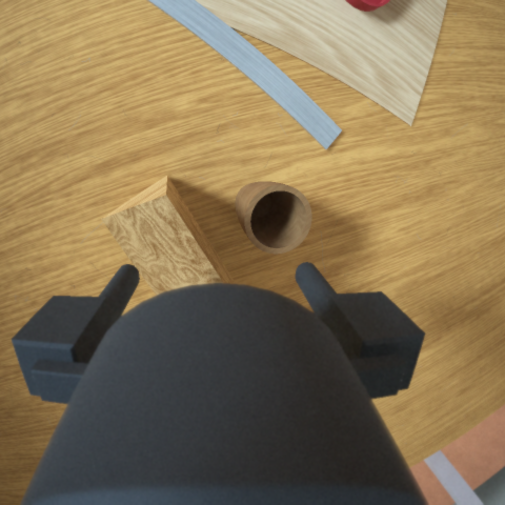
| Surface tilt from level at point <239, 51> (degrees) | 0 |
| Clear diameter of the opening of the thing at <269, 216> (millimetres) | 40 |
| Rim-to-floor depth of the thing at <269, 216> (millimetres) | 65 |
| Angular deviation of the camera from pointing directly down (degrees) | 23 |
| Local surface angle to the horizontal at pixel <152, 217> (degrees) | 58 |
